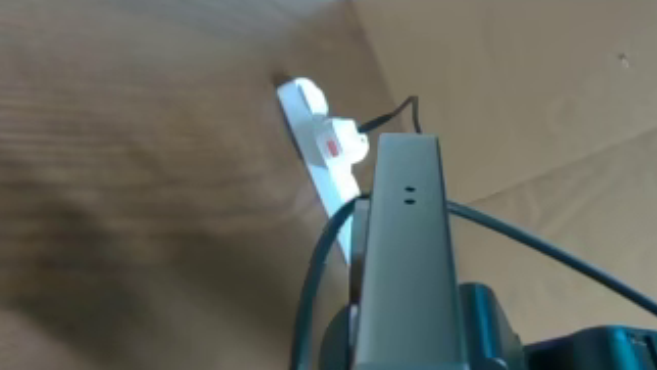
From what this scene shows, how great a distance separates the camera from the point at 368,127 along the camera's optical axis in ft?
3.105

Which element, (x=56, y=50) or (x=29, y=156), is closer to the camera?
(x=29, y=156)

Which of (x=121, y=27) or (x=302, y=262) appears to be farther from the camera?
(x=302, y=262)

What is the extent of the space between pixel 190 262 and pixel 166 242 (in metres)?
0.025

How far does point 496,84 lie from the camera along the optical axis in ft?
3.448

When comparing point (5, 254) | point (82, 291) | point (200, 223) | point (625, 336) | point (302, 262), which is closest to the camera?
point (625, 336)

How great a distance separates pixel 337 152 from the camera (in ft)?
2.258

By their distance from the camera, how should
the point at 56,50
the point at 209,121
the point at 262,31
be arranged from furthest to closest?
the point at 262,31 → the point at 209,121 → the point at 56,50

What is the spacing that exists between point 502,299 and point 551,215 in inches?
6.10

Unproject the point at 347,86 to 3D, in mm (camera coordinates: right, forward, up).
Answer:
(30, 961, 141)

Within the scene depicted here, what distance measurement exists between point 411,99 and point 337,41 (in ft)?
0.562

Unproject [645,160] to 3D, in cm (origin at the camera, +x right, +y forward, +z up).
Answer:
(48.4, 95.9, 3.7)

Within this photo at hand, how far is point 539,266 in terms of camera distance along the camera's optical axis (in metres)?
1.015

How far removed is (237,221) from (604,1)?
724 millimetres

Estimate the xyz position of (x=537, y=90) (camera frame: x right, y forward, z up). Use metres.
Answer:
(0.334, 1.024, 0.150)

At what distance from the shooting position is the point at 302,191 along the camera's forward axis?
69.2cm

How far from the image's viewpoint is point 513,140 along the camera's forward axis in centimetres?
104.4

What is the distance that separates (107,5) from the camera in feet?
1.693

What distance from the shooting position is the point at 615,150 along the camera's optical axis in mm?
978

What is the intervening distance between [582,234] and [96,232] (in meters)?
0.796

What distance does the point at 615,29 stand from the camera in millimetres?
970

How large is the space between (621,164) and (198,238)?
725mm

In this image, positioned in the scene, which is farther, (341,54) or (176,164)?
(341,54)
